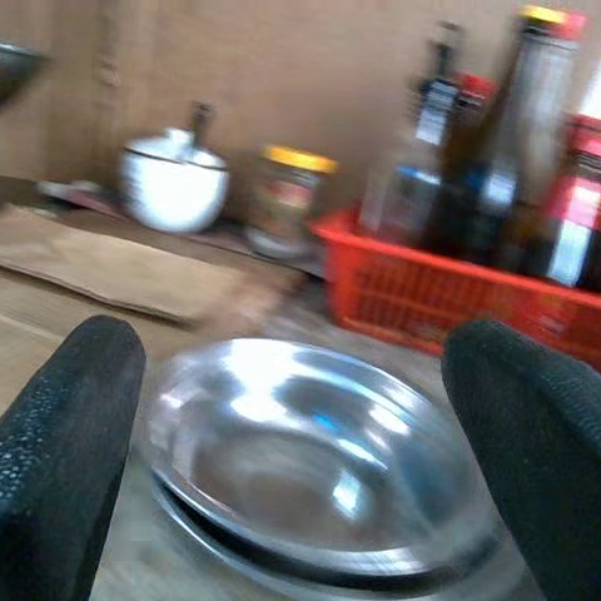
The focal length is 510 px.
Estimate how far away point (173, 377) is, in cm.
22.8
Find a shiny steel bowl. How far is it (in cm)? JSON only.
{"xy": [299, 447], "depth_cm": 25.4}
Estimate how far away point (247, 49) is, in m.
0.59
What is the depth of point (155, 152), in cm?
55.4
